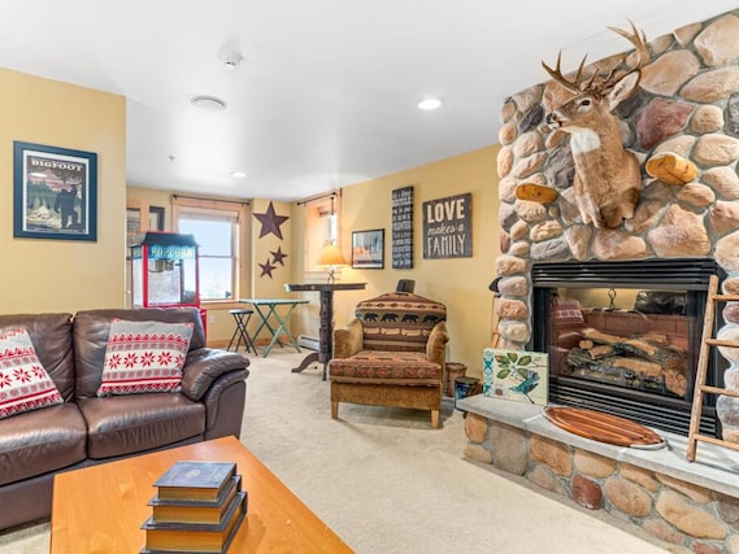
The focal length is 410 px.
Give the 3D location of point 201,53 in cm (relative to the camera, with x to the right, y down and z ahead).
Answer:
(-91, -121, 220)

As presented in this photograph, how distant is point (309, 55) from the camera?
7.34ft

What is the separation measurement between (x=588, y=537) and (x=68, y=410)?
8.03 feet

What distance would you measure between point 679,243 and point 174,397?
2.64 meters

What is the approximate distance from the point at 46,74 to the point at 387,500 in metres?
3.13

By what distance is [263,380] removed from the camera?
13.9ft

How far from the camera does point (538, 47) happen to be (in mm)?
2218

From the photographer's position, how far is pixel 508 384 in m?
2.57

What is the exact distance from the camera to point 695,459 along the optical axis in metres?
1.76

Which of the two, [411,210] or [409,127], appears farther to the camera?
[411,210]

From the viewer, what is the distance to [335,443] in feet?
8.92

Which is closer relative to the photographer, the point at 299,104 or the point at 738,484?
the point at 738,484

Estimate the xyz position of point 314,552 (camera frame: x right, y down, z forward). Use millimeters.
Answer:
(-140, 699, 1043)

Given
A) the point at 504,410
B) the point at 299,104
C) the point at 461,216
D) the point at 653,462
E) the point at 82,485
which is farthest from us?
the point at 461,216

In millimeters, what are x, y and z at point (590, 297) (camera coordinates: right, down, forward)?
(1314, 124, 2516)

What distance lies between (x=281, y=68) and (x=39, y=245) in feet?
6.10

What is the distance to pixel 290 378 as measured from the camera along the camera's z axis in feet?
14.3

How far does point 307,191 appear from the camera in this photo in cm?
573

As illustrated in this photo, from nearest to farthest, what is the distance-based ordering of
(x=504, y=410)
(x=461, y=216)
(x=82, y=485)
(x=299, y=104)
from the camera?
(x=82, y=485), (x=504, y=410), (x=299, y=104), (x=461, y=216)

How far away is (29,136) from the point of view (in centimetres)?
245

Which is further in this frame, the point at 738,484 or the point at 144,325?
the point at 144,325

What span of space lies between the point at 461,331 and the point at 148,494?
10.4ft

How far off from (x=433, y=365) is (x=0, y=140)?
3084 mm
